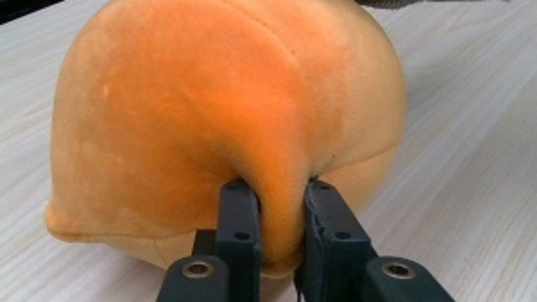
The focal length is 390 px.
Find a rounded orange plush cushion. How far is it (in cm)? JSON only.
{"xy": [230, 83], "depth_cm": 8.9}
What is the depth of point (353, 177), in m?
0.123
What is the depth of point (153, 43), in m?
0.091
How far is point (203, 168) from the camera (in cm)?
10.0
